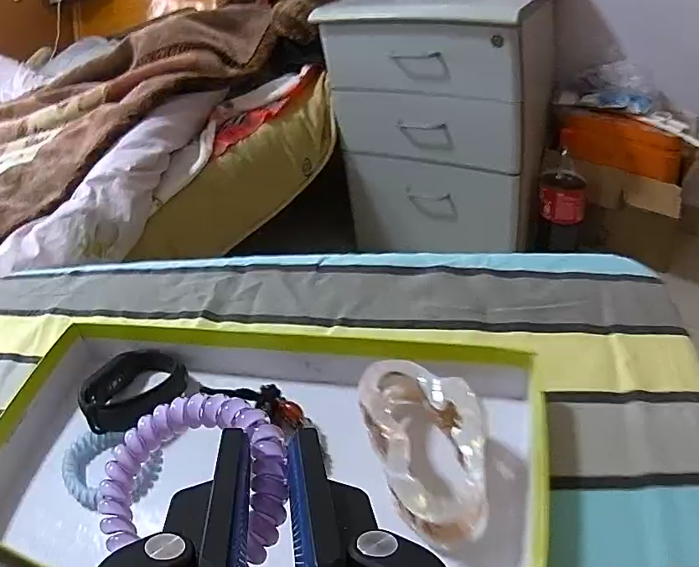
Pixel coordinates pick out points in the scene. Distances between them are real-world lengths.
Measure the spot at pixel 33,64 to the spot at pixel 480,218, straight line.
180.6 cm
Measure the spot at pixel 92,472 to the spot at pixel 121,19, straight line.
200.5 cm
Measure the spot at pixel 205,548 to the spot at pixel 604,398, straight line.
24.2 cm
What's the camera depth reading for the spot at pixel 121,19?
170.3 cm
The spot at pixel 92,472 is it farther from camera than the spot at pixel 205,548? Write 1 for yes and 0 for no.
1
The spot at pixel 480,218 closer than 60 cm to the lens? Write 1 for yes and 0 for no.
0
Tell me which of the spot at pixel 33,64 and the spot at pixel 604,398 sits nearer to the lens.
The spot at pixel 604,398
What is the distance between the camera and the spot at pixel 545,332?
29.4 cm
